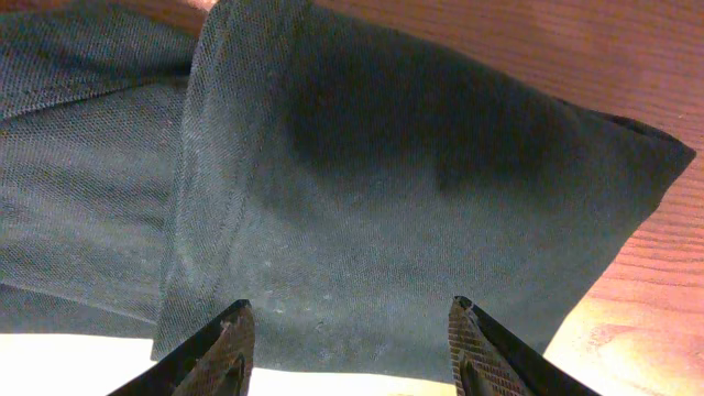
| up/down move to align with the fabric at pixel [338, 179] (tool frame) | up by 1.5 centimetres |
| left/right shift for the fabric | left by 0.5 centimetres |
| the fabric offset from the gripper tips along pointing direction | 6.9 centimetres |
